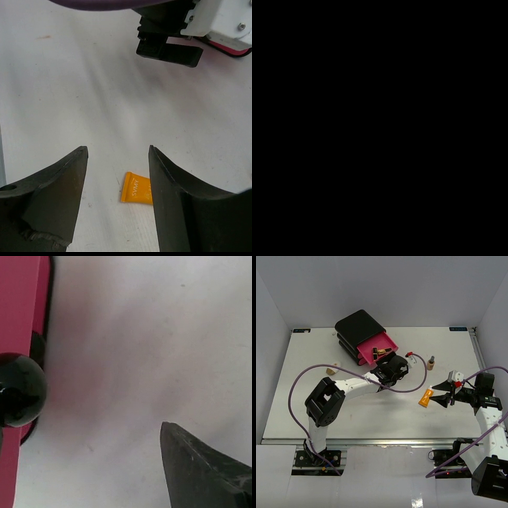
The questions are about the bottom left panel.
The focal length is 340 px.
- the spot at (117, 370) ↔ the black knob seen at (10, 389) distance: 14 centimeters.
- camera depth of the black knob seen at (10, 389): 13 centimeters.
- measured depth of the spot at (117, 370): 26 centimeters.
- est. distance the spot at (204, 295) to the spot at (199, 342): 3 centimeters.
